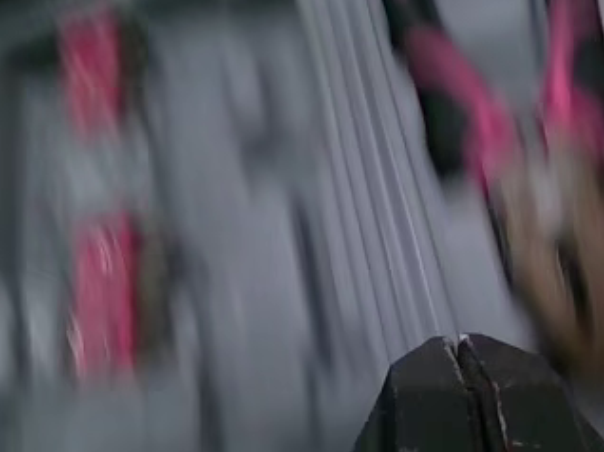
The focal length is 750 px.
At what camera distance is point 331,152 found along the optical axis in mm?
196

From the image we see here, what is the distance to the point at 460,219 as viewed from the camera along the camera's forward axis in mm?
179

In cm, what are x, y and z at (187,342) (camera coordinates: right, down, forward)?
(-2.8, 3.0, 19.0)

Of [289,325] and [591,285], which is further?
[289,325]

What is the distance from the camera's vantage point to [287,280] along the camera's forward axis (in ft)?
0.610

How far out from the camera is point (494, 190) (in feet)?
0.569

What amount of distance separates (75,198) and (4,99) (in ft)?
0.199

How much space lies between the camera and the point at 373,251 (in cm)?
17.6

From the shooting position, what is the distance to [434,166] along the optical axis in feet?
0.609

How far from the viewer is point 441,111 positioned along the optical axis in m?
0.190

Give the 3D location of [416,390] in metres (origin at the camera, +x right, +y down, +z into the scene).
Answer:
(0.012, 0.017, 0.073)

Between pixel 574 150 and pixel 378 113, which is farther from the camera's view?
pixel 378 113

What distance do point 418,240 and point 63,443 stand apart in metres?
0.099

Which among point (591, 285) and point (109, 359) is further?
point (109, 359)

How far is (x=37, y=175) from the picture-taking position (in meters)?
0.250

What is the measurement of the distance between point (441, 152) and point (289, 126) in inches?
1.96

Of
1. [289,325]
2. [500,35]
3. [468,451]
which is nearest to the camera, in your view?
[468,451]

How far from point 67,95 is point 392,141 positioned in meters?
0.111

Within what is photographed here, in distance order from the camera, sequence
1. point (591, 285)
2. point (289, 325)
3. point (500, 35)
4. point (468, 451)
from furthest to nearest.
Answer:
point (500, 35)
point (289, 325)
point (591, 285)
point (468, 451)

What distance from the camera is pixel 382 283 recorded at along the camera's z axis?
0.561 ft

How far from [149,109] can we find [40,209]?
0.149 ft

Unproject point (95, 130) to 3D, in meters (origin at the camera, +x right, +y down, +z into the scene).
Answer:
(-0.060, -0.028, 0.233)

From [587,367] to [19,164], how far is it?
18.9cm
